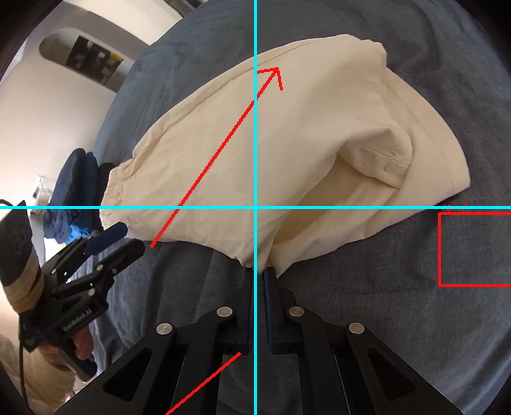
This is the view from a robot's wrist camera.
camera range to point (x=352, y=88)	10.9 cm.
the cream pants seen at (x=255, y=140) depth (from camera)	14.0 cm.
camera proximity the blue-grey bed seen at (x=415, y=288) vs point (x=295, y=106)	The blue-grey bed seen at (x=415, y=288).
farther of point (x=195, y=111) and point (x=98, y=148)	Point (x=98, y=148).
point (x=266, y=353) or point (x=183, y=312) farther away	Point (x=183, y=312).
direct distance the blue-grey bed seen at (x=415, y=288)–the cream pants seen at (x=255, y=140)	14.7 cm.
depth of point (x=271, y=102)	14.2 cm.
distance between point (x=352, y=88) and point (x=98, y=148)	88.4 cm.
